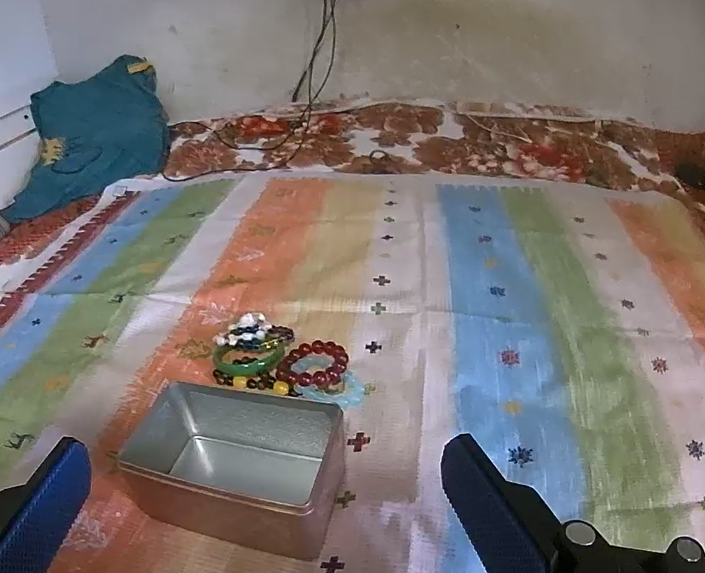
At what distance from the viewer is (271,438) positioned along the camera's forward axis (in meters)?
0.33

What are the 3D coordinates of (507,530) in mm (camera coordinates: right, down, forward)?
(34, 49, 78)

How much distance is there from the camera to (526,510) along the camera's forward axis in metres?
0.08

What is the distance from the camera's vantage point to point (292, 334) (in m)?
0.47

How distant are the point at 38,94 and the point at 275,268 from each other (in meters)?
1.10

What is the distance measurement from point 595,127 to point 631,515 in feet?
3.11

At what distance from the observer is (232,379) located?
1.374 feet

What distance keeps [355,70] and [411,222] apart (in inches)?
23.00

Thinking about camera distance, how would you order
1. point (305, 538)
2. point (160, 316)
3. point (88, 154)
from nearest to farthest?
1. point (305, 538)
2. point (160, 316)
3. point (88, 154)

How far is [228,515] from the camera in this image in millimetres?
247

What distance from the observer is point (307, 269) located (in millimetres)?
572

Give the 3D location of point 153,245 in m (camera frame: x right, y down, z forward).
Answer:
(-0.315, -0.071, 0.657)

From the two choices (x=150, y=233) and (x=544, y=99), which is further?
(x=544, y=99)

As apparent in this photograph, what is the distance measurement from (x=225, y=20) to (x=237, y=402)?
1.07m

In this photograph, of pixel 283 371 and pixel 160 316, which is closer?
pixel 283 371

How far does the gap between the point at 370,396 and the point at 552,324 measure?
230 millimetres

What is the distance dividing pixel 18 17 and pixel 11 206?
0.70 metres

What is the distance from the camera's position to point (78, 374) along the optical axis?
41.0 centimetres

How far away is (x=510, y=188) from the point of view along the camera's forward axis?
78.5 cm

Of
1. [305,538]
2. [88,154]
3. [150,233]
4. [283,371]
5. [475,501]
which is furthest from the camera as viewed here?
[88,154]

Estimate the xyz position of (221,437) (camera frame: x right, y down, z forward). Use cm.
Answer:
(-10.8, 12.7, 34.4)

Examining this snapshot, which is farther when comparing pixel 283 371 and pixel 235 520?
pixel 283 371

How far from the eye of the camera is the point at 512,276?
0.54m
